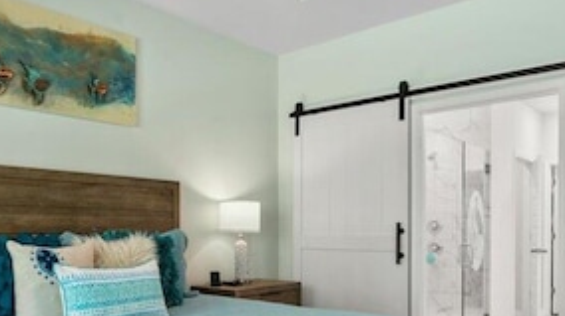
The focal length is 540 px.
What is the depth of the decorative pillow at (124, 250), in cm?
248.7
